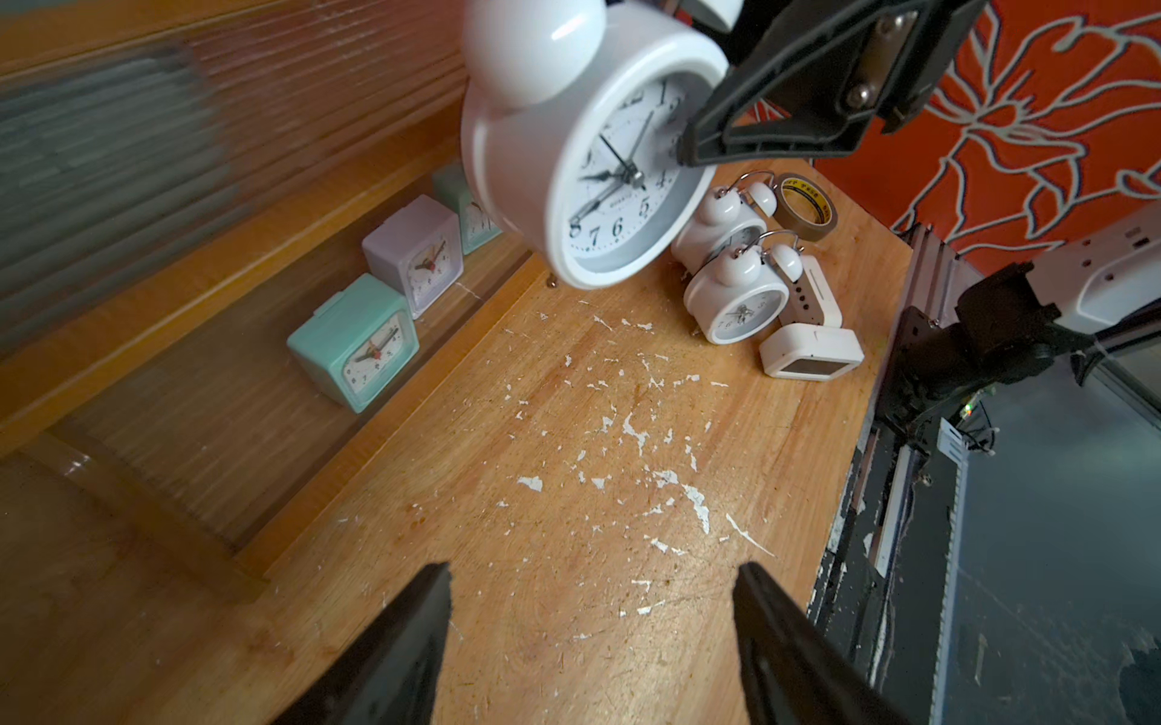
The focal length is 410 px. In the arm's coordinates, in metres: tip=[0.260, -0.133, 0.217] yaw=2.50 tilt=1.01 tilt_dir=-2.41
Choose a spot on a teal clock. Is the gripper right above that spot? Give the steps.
Teal clock: pixel (357, 343)
Going straight down, the gripper lands at: (496, 590)
Gap right in the image ≈ -0.097 m
Gap up in the image ≈ 0.113 m
Image right, in the arm's axes = (cos(yaw), sin(yaw)) = (cos(2.50), sin(2.50)) = (-0.801, 0.598)
Image up, in the arm's axes = (-sin(yaw), cos(yaw)) = (-0.598, -0.801)
Move = gap right · image right + gap up · image up = -0.097 · (-0.801, 0.598) + 0.113 · (-0.598, -0.801) = (0.010, -0.149) m
New position = tip + move = (0.260, -0.133) + (0.010, -0.149) = (0.270, -0.282) m
Length of the move = √(0.010² + (-0.149)²) = 0.149 m
Lined up (within 0.02 m)? 0.149 ≥ 0.02, so no
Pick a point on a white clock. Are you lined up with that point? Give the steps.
White clock: pixel (602, 212)
Going straight down, the gripper lands at: (496, 590)
Gap right in the image ≈ 0.006 m
Gap up in the image ≈ 0.112 m
Image right, in the arm's axes = (cos(yaw), sin(yaw)) = (cos(2.50), sin(2.50)) = (-0.801, 0.598)
Image up, in the arm's axes = (-sin(yaw), cos(yaw)) = (-0.598, -0.801)
Move = gap right · image right + gap up · image up = 0.006 · (-0.801, 0.598) + 0.112 · (-0.598, -0.801) = (-0.072, -0.086) m
New position = tip + move = (0.260, -0.133) + (-0.072, -0.086) = (0.188, -0.219) m
Length of the move = √((-0.072)² + (-0.086)²) = 0.112 m
Lined up (within 0.02 m)? 0.112 ≥ 0.02, so no
